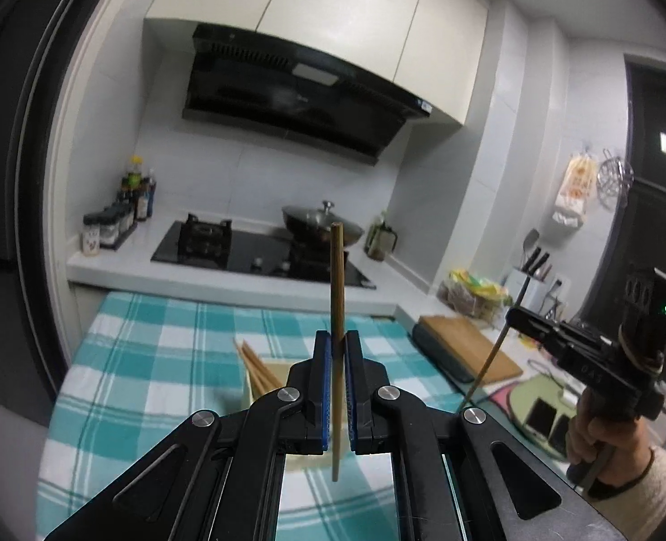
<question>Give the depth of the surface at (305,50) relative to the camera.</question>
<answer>661 mm</answer>
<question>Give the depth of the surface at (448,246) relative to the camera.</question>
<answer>1019 mm</answer>
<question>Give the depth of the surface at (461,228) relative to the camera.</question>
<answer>1006 mm</answer>
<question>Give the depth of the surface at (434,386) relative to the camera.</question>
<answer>617 mm</answer>
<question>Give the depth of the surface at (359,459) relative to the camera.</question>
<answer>383 mm</answer>
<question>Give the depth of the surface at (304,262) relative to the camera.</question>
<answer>1004 mm</answer>
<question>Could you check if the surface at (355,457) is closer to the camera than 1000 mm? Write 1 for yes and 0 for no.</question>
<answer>1</answer>
